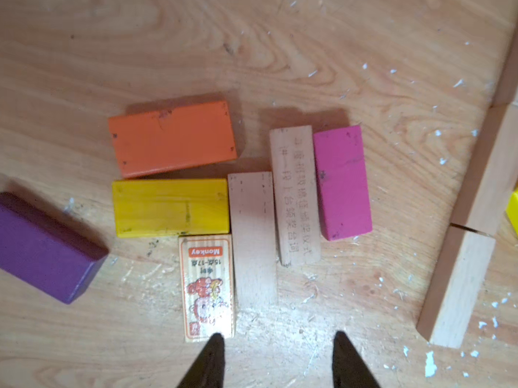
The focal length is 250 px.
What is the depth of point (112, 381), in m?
0.15
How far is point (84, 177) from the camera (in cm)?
13.9
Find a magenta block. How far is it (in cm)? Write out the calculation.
Position in the image: (343, 186)
Edge pixels: (317, 186), (367, 180)
Size in pixels = √((367 − 317)² + (186 − 180)²) = 50 px
Real size ≈ 2.9 cm
Depth = focal length × real size / size in pixels = 250 × 2.9 / 50 = 14.5 cm
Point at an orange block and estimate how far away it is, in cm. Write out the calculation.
Position in the image: (184, 137)
Edge pixels: (114, 148), (231, 128)
Size in pixels = √((231 − 114)² + (148 − 128)²) = 119 px
Real size ≈ 6.0 cm
Depth = focal length × real size / size in pixels = 250 × 6.0 / 119 = 12.6 cm
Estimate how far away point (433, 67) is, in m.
0.15
